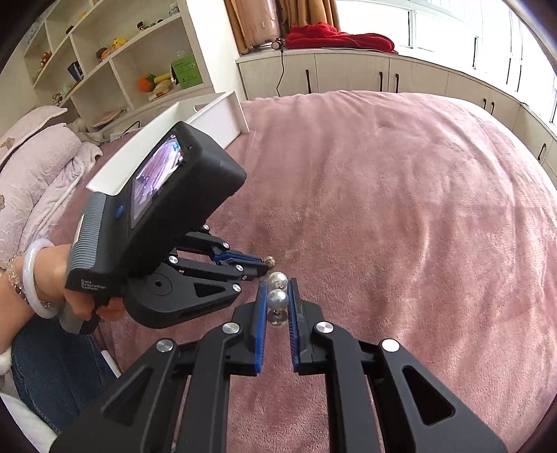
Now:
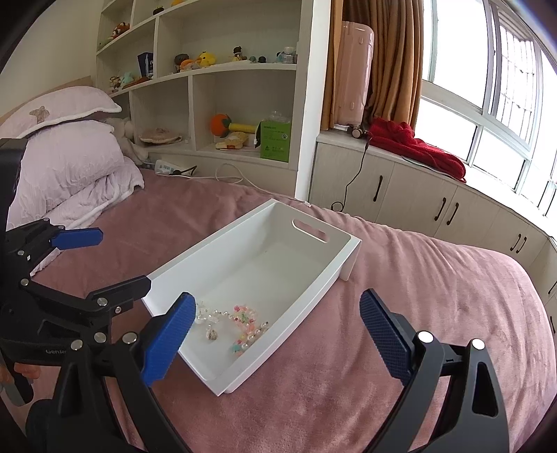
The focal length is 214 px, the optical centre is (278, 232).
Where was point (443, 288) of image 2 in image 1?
[354, 113]
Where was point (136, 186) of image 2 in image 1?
[96, 157]
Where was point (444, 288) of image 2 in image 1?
[356, 113]
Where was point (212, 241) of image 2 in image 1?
[132, 139]
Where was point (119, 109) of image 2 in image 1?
[65, 109]
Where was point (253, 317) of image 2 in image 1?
hidden
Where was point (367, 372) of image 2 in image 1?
[262, 183]
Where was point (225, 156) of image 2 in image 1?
[158, 102]
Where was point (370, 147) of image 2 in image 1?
[288, 50]
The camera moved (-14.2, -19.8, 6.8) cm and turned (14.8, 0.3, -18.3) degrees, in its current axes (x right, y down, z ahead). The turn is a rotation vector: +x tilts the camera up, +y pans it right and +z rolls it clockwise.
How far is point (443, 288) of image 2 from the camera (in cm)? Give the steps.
Match in image 1: (354, 113)
Lens distortion: too large to triangulate
Depth by eye: about 33.8 cm
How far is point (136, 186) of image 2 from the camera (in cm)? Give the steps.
Match in image 1: (96, 157)
Lens distortion: too large to triangulate
Depth by eye: about 58.8 cm
